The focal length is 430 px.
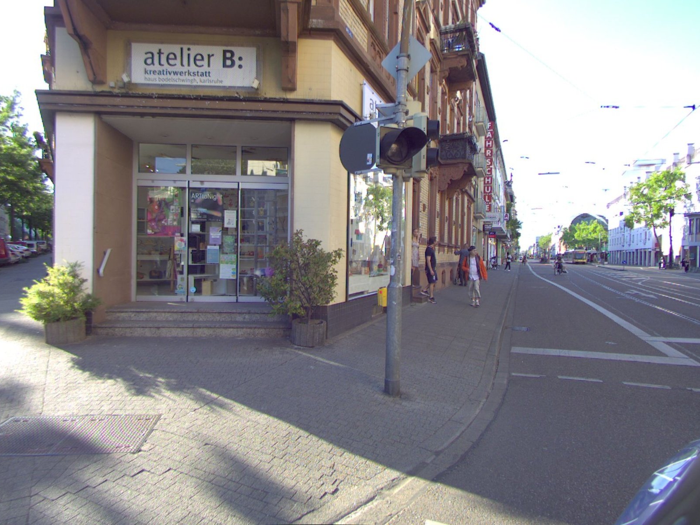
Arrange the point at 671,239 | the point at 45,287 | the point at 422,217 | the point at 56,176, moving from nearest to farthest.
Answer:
the point at 45,287 → the point at 56,176 → the point at 422,217 → the point at 671,239

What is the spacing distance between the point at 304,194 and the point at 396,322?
3.25 metres

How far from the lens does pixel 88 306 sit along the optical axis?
589 cm

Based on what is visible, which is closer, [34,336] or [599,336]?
[34,336]

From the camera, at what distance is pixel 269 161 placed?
33.5 ft

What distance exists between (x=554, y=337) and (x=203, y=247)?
22.5ft

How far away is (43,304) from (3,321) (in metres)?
2.51

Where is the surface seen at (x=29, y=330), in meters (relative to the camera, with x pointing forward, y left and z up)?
(6.47, 5.02, -1.04)

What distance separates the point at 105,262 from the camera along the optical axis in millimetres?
6368

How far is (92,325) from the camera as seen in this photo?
20.2 ft

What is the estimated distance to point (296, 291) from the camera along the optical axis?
629 centimetres

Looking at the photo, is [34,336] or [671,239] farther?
[671,239]

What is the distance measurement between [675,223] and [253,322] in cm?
7657

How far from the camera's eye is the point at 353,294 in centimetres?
795

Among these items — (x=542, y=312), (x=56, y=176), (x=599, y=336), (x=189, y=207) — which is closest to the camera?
(x=56, y=176)

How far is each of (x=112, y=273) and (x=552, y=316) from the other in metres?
10.3

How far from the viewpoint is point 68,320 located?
18.7 ft

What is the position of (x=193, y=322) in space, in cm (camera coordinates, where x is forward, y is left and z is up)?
(639, 236, -87)

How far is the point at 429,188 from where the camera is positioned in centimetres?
1464

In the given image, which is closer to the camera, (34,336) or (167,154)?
(34,336)

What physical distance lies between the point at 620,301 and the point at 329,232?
12293 millimetres

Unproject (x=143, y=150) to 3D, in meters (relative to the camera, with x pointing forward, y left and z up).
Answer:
(9.13, 4.50, 2.34)

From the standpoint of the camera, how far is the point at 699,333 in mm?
8938
